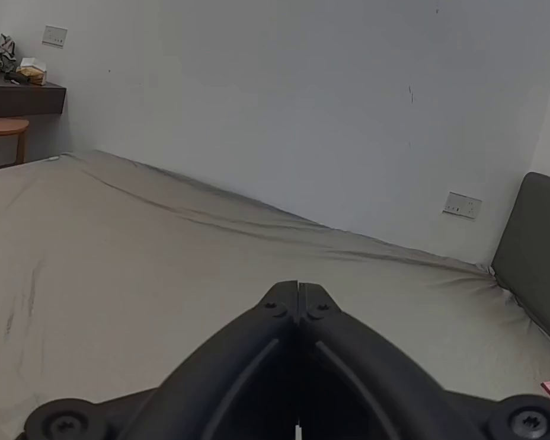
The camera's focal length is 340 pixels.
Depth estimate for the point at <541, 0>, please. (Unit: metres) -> Roughly 1.009 metres from the viewpoint.
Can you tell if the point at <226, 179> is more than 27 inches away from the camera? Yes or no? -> yes
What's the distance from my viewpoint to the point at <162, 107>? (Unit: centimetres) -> Around 141.0 centimetres.
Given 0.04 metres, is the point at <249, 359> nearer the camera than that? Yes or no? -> no
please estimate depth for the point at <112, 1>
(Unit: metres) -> Around 1.277 metres.
